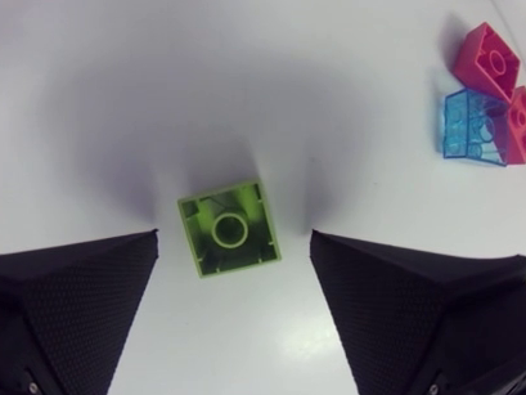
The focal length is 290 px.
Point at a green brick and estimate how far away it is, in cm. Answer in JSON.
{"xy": [221, 237], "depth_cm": 10.4}
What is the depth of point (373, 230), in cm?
12.2
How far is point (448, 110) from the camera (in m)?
0.113
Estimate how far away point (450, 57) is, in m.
0.119
